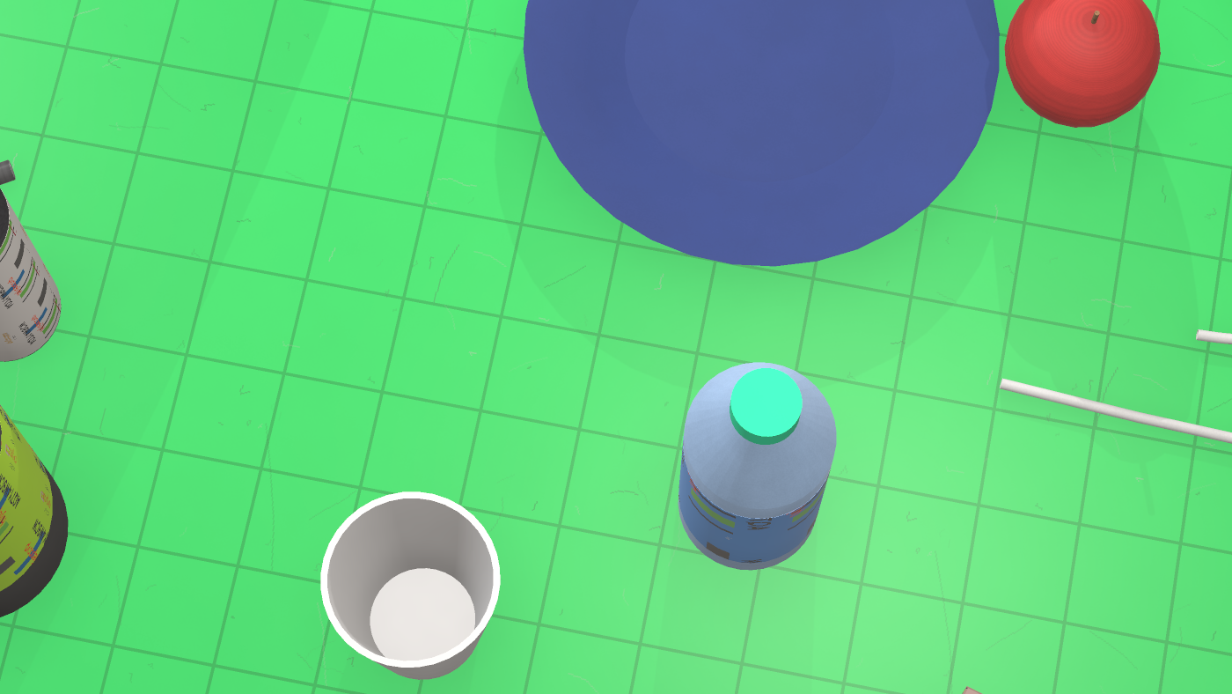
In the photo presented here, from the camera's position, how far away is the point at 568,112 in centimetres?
140.1

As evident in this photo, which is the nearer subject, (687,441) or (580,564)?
(687,441)

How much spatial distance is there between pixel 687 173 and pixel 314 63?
19.5 centimetres

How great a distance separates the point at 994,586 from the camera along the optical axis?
4.420ft

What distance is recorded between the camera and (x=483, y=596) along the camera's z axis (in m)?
1.299

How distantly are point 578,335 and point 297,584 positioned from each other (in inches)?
7.09

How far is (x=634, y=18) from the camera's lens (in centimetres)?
143.0

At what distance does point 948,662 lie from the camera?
1.336m

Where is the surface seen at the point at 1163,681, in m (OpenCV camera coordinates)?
(0.255, 0.156, 1.334)

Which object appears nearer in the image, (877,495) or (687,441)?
(687,441)

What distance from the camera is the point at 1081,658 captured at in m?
1.337

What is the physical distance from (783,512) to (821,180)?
21.8 centimetres

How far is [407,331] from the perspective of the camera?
54.51 inches

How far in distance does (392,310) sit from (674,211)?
0.476ft

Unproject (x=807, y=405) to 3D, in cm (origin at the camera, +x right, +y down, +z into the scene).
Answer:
(8.2, 2.5, 123.0)

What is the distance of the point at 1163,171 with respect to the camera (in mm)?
1410
